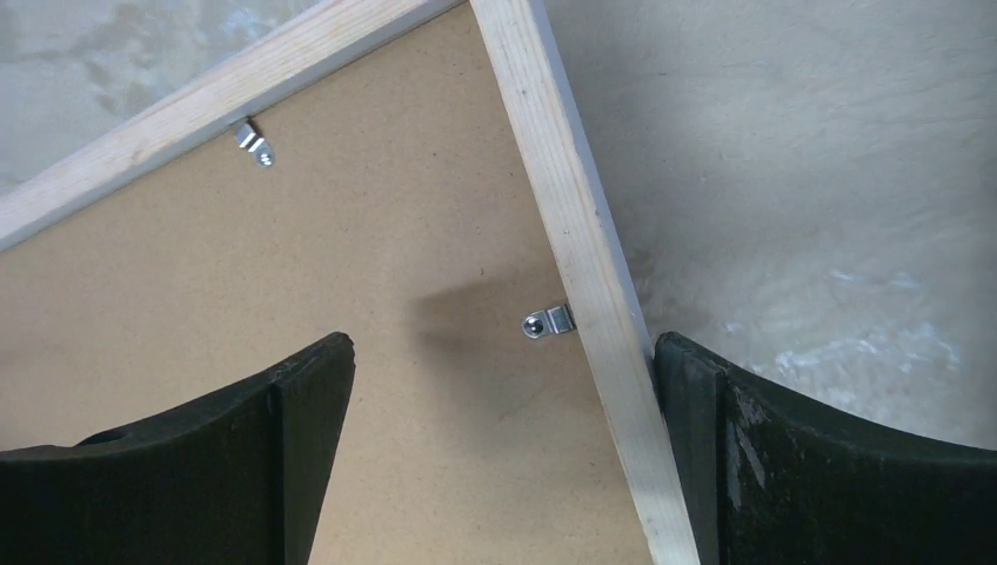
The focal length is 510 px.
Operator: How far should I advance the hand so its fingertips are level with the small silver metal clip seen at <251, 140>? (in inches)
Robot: 2.7 inches forward.
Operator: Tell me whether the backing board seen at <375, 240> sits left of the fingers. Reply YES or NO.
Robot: YES
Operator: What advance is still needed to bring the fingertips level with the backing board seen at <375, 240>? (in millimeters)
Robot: The backing board seen at <375, 240> is 40 millimeters ahead.
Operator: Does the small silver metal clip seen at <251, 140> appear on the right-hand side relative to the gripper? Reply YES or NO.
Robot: NO
